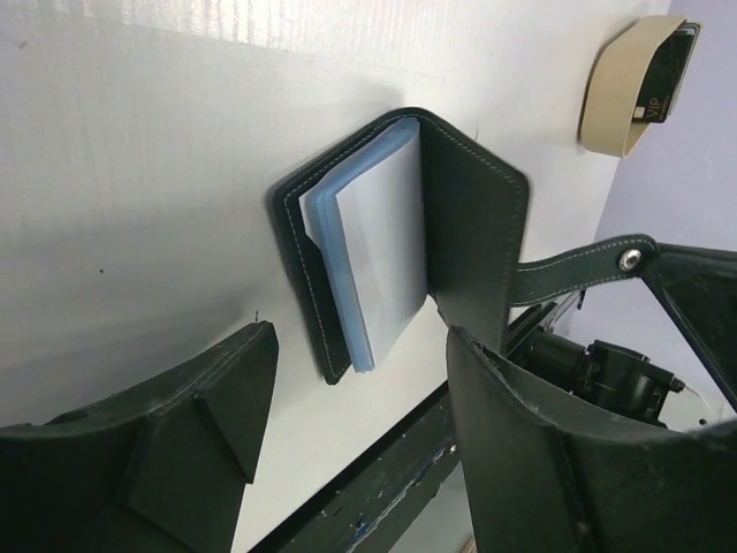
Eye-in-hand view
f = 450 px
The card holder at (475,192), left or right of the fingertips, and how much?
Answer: Approximately 0.043 m right.
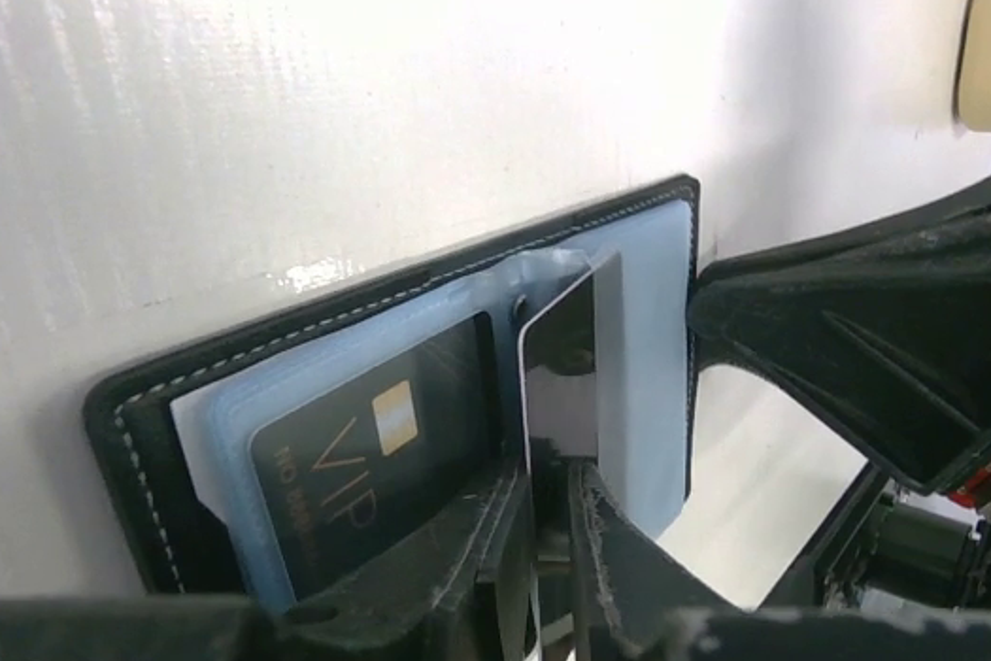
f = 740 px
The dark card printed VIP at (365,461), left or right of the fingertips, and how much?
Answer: Approximately 0.028 m left.
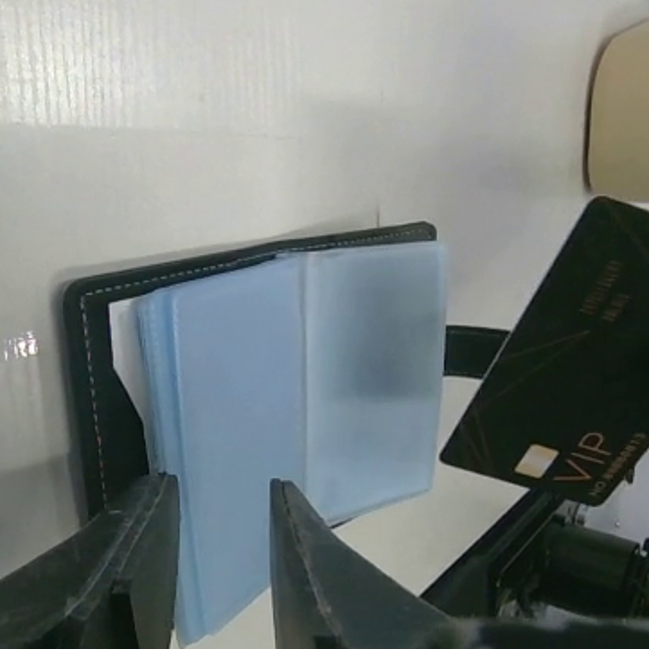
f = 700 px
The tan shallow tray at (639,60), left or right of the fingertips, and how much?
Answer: Approximately 0.232 m right.
